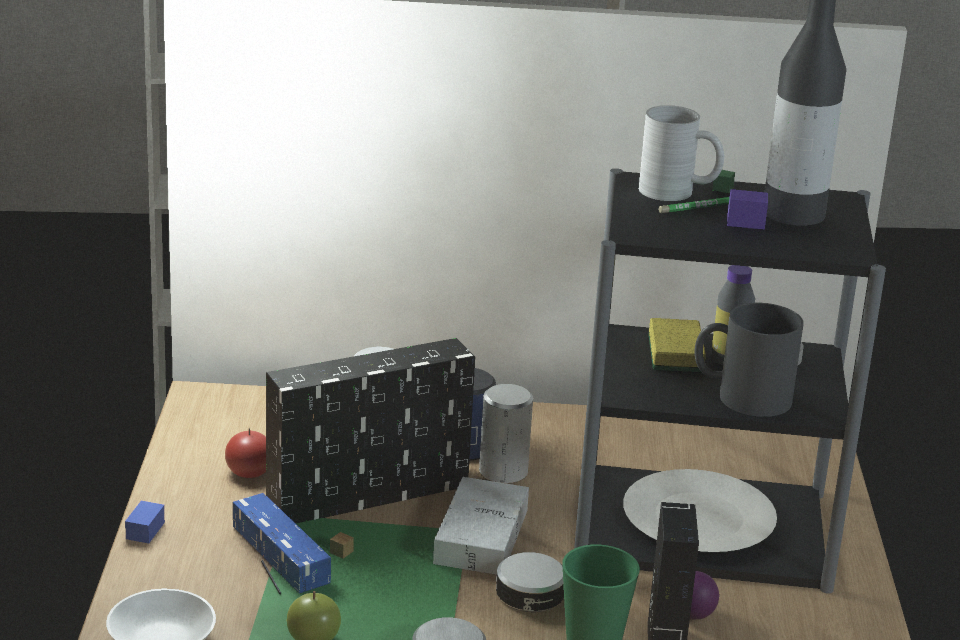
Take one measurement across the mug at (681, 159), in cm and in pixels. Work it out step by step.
Actual size ≈ 11.3 cm
Endpoints: (678, 200), (687, 108)
Size in pixels = sqrt((687 - 678)^2 + (200 - 108)^2) = 92 px
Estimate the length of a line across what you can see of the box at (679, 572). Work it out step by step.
Actual size ≈ 4.6 cm
Endpoints: (653, 570), (694, 574)
Size in pixels = sqrt((694 - 653)^2 + (574 - 570)^2) = 41 px
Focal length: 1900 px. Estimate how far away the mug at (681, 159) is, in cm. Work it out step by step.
Depth = focal length * actual size / size in pixels = 1900 * 11.3 / 92 = 233.4 cm
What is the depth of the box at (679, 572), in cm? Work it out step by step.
Depth = focal length * actual size / size in pixels = 1900 * 4.6 / 41 = 213.2 cm
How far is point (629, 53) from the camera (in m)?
2.575
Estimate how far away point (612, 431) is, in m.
2.689
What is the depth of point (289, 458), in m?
2.384
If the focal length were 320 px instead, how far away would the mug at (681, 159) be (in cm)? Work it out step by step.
Depth = focal length * actual size / size in pixels = 320 * 11.3 / 92 = 39.3 cm
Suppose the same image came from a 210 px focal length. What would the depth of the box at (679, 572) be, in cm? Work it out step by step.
Depth = focal length * actual size / size in pixels = 210 * 4.6 / 41 = 23.6 cm
